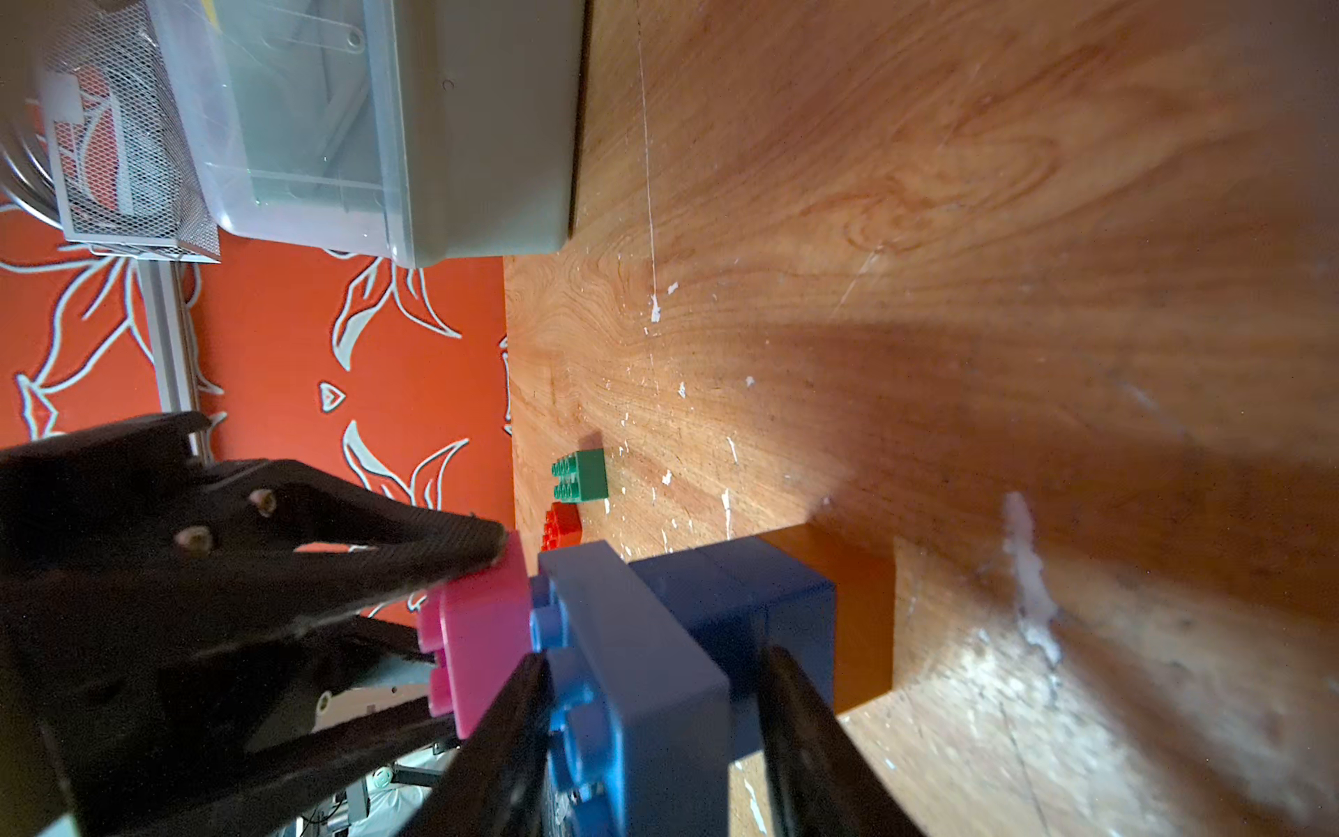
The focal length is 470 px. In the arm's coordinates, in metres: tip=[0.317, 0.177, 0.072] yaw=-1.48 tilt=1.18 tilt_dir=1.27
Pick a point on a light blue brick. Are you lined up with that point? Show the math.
Light blue brick: at (638, 672)
Going straight down, the gripper lands at: (826, 626)
Error right in the picture ≈ 0.015 m (measured in the arm's xy plane; from this camera angle, the point appears left of the landing spot)
Error up in the picture ≈ 0.012 m (measured in the arm's xy plane; from this camera angle, the point appears below the landing spot)
Picture right, in the arm's axes = (cos(yaw), sin(yaw)) = (cos(-1.48), sin(-1.48)) = (0.091, -0.996)
Picture up, in the arm's axes = (-sin(yaw), cos(yaw)) = (0.996, 0.091)
Move = error right × picture right + error up × picture up = 0.015 × (0.091, -0.996) + 0.012 × (0.996, 0.091) = (0.013, -0.014) m
Target = tip + move = (0.317, 0.177) + (0.013, -0.014) = (0.330, 0.163) m
Length of the move = √(0.013² + (-0.014)²) = 0.019 m
Lined up (within 0.02 m)? 0.019 < 0.02, so yes
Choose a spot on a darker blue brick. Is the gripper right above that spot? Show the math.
Darker blue brick: at (738, 616)
Going straight down, the gripper lands at: (826, 626)
Error right in the picture ≈ 0.005 m (measured in the arm's xy plane; from this camera angle, the point appears left of the landing spot)
Error up in the picture ≈ 0.011 m
Picture right, in the arm's axes = (cos(yaw), sin(yaw)) = (cos(-1.48), sin(-1.48)) = (0.091, -0.996)
Picture up, in the arm's axes = (-sin(yaw), cos(yaw)) = (0.996, 0.091)
Move = error right × picture right + error up × picture up = 0.005 × (0.091, -0.996) + 0.011 × (0.996, 0.091) = (0.011, -0.004) m
Target = tip + move = (0.317, 0.177) + (0.011, -0.004) = (0.328, 0.173) m
Length of the move = √(0.011² + (-0.004)²) = 0.012 m
Lined up (within 0.02 m)? 0.012 < 0.02, so yes
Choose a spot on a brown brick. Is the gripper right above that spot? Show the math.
Brown brick: at (856, 616)
Going straight down, the gripper lands at: (826, 626)
Error right in the picture ≈ 0.005 m
Error up in the picture ≈ 0.004 m
Picture right, in the arm's axes = (cos(yaw), sin(yaw)) = (cos(-1.48), sin(-1.48)) = (0.091, -0.996)
Picture up, in the arm's axes = (-sin(yaw), cos(yaw)) = (0.996, 0.091)
Move = error right × picture right + error up × picture up = 0.005 × (0.091, -0.996) + 0.004 × (0.996, 0.091) = (0.004, -0.005) m
Target = tip + move = (0.317, 0.177) + (0.004, -0.005) = (0.321, 0.172) m
Length of the move = √(0.004² + (-0.005)²) = 0.006 m
Lined up (within 0.02 m)? 0.006 < 0.02, so yes
